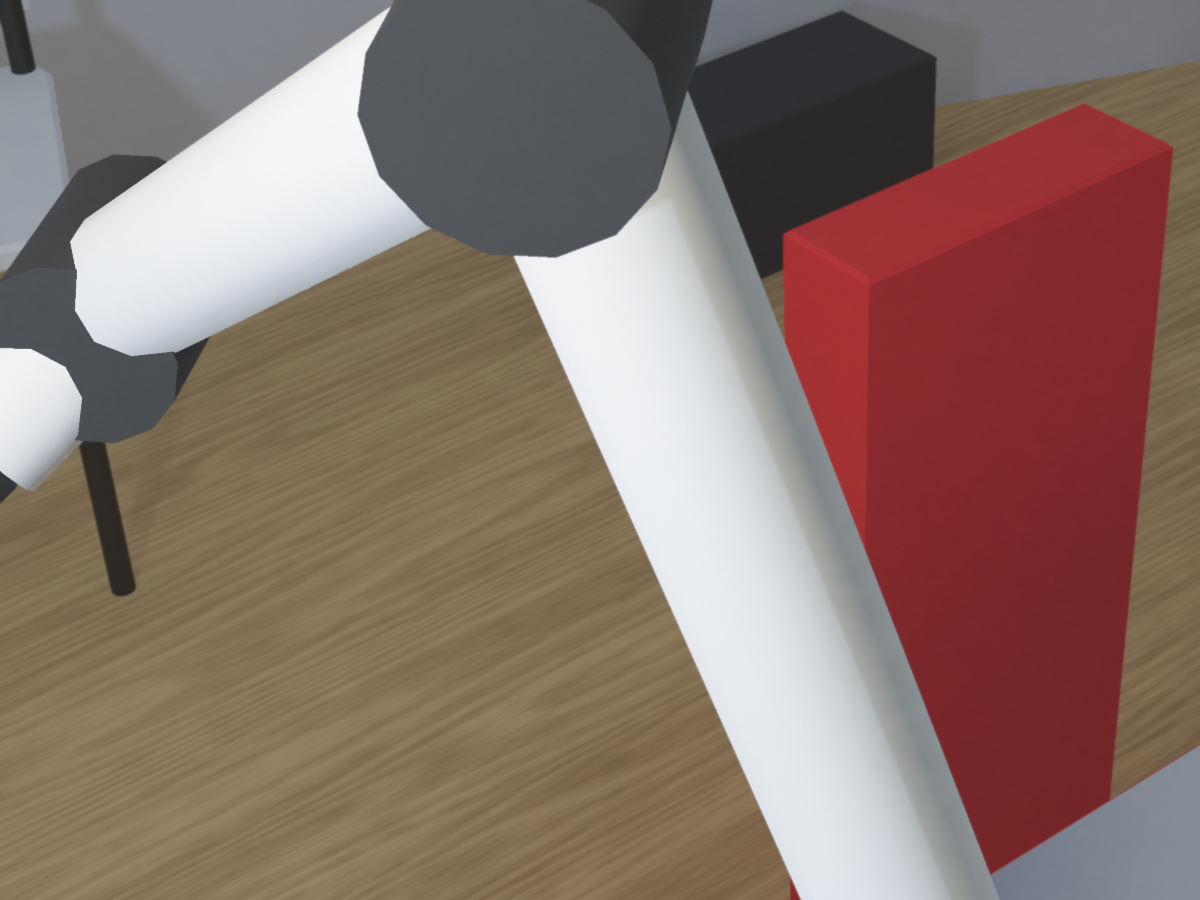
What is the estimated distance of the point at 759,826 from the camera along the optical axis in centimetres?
229.6

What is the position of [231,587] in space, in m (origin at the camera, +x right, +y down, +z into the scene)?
(-0.409, 0.153, 2.641)

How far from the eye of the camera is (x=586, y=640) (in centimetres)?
253.5

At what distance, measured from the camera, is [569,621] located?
256.2 centimetres

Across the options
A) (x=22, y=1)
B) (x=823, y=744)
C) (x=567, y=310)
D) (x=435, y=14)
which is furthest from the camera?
(x=22, y=1)

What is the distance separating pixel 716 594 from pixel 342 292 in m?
2.547

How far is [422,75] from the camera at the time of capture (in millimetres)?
539

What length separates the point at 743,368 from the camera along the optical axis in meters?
0.598

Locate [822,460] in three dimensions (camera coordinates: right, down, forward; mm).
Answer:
(59, 3, 630)

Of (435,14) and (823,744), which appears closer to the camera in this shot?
(435,14)

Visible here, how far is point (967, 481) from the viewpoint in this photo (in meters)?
1.864

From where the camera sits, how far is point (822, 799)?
0.665 metres

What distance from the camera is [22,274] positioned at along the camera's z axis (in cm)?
80.3

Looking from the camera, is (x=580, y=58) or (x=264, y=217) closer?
(x=580, y=58)

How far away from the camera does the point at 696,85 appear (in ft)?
10.078

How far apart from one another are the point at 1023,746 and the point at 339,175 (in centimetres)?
157.0

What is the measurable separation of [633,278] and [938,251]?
3.840 feet

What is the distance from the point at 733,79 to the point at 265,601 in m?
0.961

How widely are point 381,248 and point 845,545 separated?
0.503 feet

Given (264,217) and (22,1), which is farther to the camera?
(22,1)

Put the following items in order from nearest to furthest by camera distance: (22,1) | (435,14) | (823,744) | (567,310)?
1. (435,14)
2. (567,310)
3. (823,744)
4. (22,1)

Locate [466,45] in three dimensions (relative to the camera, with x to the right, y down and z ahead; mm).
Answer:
(-30, -90, 532)

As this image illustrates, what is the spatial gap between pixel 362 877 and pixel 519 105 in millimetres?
1809
